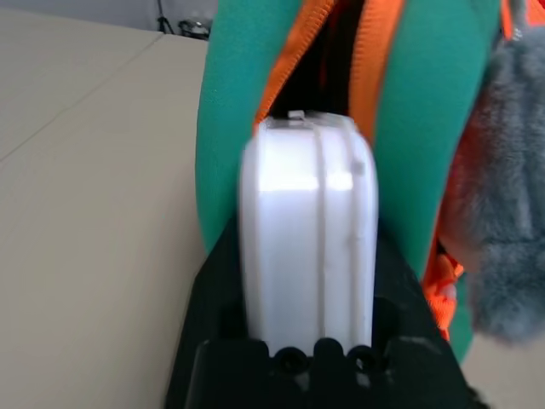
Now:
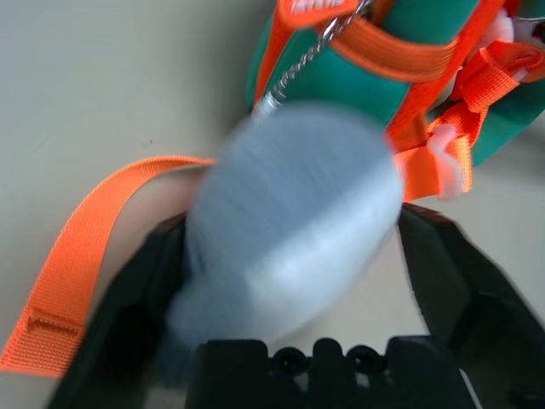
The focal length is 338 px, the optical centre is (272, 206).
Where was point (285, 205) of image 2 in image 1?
out of view
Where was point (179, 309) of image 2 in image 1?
out of view
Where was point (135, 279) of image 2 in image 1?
on the gripper
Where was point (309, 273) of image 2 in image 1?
out of view
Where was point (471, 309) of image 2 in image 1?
on the gripper
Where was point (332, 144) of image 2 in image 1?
out of view
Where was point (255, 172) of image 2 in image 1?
out of view
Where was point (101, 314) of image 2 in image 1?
on the gripper
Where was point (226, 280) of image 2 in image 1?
out of view
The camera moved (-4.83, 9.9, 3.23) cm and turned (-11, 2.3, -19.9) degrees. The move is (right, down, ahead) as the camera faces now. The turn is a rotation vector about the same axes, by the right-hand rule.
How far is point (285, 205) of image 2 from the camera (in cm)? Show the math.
In image 1: out of view, so can't triangulate
Estimated depth ≈ 9.4 cm
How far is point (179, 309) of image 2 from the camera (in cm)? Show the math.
In image 1: out of view, so can't triangulate
Estimated depth ≈ 9.2 cm
